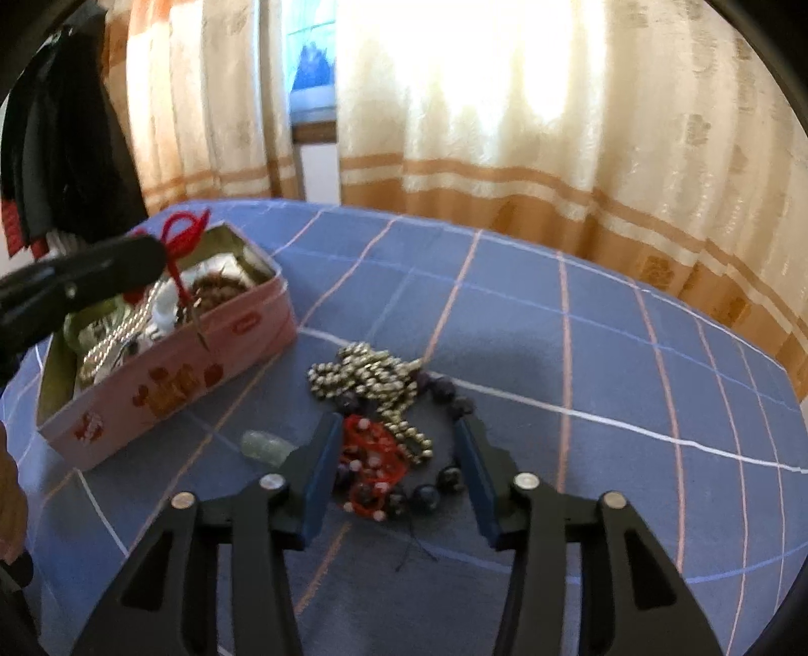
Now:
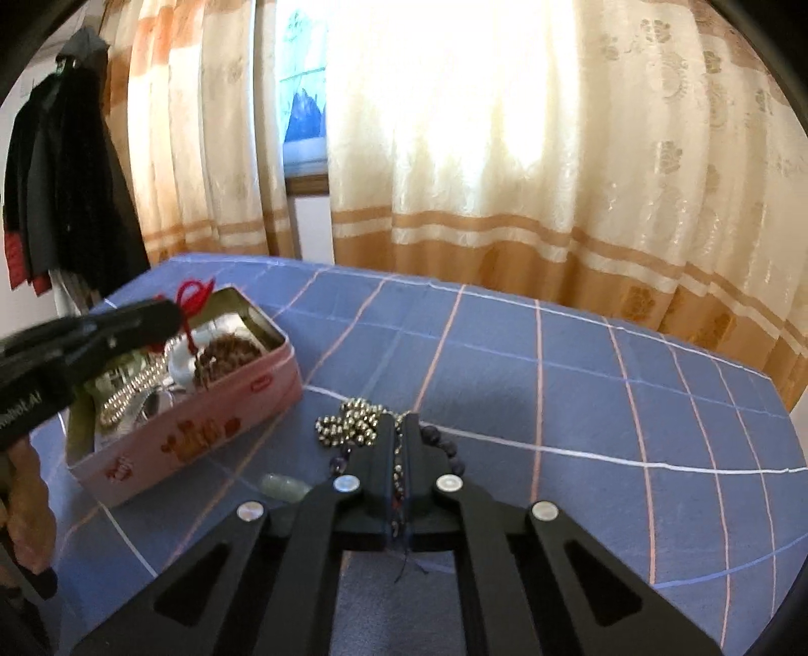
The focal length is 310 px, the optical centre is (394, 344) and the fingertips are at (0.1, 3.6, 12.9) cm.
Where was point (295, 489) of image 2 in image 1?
[279, 450]
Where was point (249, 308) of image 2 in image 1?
[243, 248]
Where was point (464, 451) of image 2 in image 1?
[484, 410]
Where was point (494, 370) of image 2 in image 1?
[515, 319]
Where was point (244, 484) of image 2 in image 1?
[224, 443]
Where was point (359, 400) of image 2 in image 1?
[361, 345]
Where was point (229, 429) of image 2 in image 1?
[209, 377]
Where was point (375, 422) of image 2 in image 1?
[379, 370]
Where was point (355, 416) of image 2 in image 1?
[355, 363]
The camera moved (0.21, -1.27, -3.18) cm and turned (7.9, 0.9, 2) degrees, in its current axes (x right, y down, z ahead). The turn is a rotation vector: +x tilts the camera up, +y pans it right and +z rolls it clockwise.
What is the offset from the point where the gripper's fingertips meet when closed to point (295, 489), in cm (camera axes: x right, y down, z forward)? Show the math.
In image 1: (279, 450)
Lens distortion: too large to triangulate
Depth: about 16.3 cm
Right of the camera: about -5.9 cm
Down from the camera: about 8.6 cm
From the fingertips = (right, down, depth) - fingertips = (-5.9, 8.6, 16.3) - (0.1, 3.6, 12.9) = (-6.0, 5.0, 3.4) cm
Between the fingers? no
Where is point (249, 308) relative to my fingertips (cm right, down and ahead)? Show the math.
In image 1: (243, 248)
Lens distortion: too large to triangulate
Depth: about 26.4 cm
Right of the camera: about -13.4 cm
Down from the camera: about -3.3 cm
From the fingertips = (right, down, depth) - fingertips = (-13.4, -3.3, 26.4) - (0.1, 3.6, 12.9) = (-13.5, -6.9, 13.5) cm
Between the fingers? no
